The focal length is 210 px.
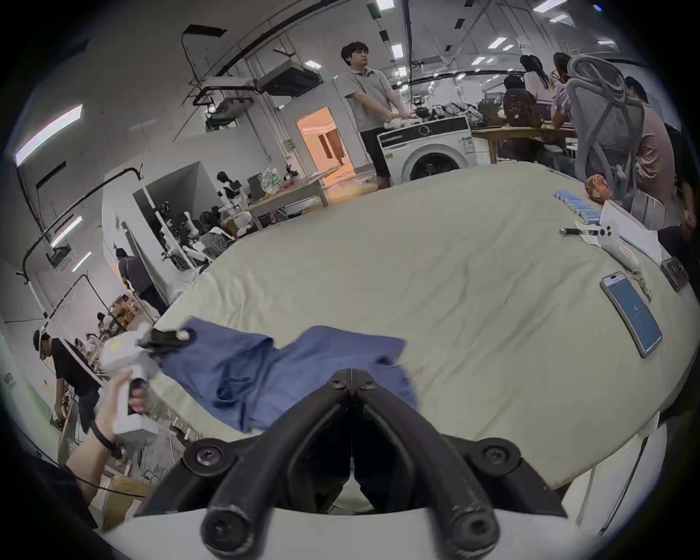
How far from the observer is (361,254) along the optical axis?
0.499m

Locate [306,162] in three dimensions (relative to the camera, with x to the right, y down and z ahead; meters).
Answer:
(-1.322, -3.568, 5.552)

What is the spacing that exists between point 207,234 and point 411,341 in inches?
98.33

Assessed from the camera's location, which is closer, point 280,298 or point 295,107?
point 280,298

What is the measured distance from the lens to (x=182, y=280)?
116.16 inches

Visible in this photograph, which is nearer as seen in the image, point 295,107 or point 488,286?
point 488,286

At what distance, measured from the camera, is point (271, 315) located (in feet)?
1.425

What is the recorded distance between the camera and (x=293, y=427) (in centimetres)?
6.1

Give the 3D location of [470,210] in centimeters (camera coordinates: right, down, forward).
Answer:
(32.3, -18.7, 47.6)

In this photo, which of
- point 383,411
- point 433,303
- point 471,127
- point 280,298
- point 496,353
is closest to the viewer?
point 383,411

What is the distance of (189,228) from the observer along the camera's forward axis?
8.304ft

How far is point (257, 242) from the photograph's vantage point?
1.070 metres

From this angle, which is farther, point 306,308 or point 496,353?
point 306,308

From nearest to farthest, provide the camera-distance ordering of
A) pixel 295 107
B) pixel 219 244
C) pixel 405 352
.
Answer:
pixel 405 352 → pixel 219 244 → pixel 295 107

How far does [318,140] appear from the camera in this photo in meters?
5.179

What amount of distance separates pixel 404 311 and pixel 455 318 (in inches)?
3.06

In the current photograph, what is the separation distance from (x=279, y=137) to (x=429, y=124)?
5.625 m

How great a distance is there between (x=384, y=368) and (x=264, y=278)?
0.504m

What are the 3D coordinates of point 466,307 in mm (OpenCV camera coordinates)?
(167, 38, 267)

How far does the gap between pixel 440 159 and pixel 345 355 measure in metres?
1.318

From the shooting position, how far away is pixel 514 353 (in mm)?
184

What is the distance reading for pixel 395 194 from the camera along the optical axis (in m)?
0.844

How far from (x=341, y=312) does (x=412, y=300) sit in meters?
0.123
